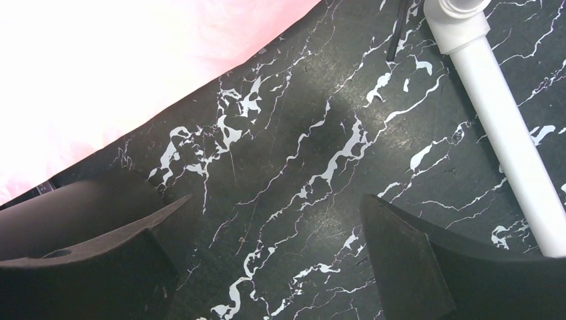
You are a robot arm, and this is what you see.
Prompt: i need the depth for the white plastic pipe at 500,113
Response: 21.7 centimetres

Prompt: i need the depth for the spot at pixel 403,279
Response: 9.7 centimetres

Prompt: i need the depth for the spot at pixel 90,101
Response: 27.0 centimetres

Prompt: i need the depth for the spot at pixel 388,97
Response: 25.0 centimetres

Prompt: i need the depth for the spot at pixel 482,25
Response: 20.1 centimetres

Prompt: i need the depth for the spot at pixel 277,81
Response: 26.2 centimetres

